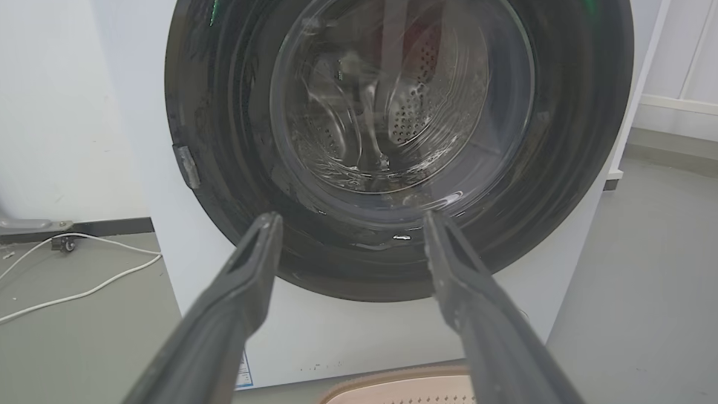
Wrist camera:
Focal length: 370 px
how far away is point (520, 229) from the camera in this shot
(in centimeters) 48 cm
